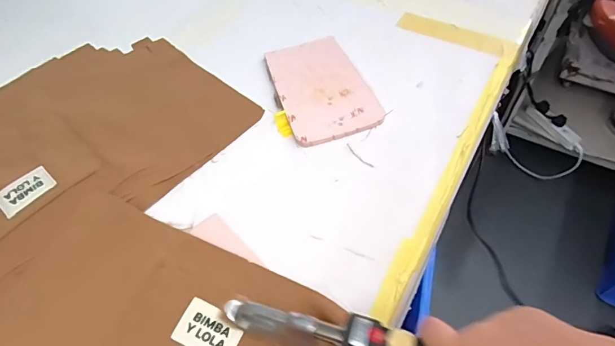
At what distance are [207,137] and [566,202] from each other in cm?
115.0

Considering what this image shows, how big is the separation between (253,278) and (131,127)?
0.863ft

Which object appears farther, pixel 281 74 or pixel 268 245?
pixel 281 74

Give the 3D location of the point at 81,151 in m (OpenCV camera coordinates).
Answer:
(-0.272, -0.025, 0.505)

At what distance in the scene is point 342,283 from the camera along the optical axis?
0.411 m

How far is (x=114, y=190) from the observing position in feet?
1.532

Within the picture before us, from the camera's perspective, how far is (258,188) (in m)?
0.481

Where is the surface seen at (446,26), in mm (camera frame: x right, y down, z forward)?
(208, -219, 629)

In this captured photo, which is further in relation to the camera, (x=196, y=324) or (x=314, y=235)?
(x=314, y=235)

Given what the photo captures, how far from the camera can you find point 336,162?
0.492 metres

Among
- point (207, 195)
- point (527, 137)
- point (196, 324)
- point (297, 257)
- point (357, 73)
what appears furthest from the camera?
point (527, 137)

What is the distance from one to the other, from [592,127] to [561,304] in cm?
54.4

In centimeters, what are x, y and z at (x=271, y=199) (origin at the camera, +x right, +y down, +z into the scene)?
(-4.1, 3.0, 47.3)

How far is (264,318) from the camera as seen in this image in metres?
0.364

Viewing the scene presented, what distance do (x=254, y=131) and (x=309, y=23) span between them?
8.99 inches

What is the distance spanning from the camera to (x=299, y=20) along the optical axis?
659mm

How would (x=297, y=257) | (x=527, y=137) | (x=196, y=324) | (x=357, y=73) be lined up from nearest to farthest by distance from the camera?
(x=196, y=324) < (x=297, y=257) < (x=357, y=73) < (x=527, y=137)

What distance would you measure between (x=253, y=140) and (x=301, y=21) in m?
0.244

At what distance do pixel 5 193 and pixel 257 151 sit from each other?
0.936 ft

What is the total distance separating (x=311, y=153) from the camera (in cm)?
50.0

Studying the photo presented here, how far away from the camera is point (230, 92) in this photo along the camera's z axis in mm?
563

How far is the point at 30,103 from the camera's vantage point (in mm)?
571
